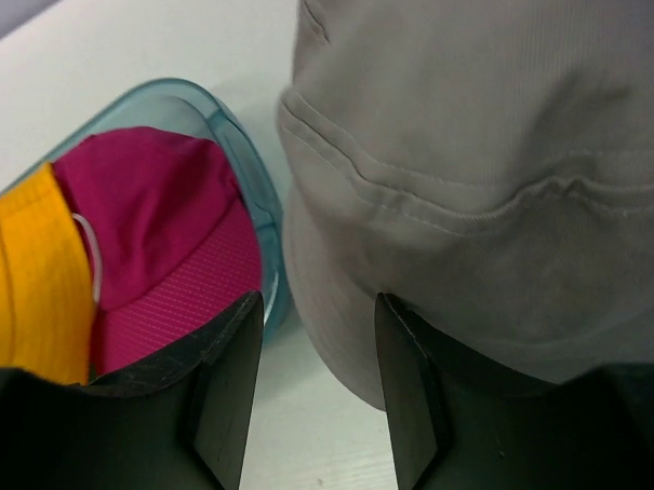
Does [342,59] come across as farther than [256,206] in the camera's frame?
No

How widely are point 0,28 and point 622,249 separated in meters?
0.754

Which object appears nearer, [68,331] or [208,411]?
[208,411]

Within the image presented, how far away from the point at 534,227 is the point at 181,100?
300mm

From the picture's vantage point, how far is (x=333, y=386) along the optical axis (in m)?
0.332

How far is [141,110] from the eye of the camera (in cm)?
34.4

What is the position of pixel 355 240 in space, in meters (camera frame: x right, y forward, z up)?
(0.008, 0.122, 0.001)

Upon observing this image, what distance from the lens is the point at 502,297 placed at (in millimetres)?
121

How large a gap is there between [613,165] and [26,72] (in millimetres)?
672

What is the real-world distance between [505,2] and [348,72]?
39mm

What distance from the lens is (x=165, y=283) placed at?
30.0cm

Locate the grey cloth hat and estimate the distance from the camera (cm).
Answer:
[462, 146], 9.7 cm

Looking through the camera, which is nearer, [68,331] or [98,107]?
[68,331]

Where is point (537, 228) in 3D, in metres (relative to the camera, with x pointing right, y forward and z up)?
(0.053, 0.107, 0.004)

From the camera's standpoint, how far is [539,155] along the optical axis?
0.096 m

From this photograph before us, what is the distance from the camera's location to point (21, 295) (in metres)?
0.277

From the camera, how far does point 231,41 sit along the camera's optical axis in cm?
42.8

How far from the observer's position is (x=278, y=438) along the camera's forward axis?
34.0 centimetres
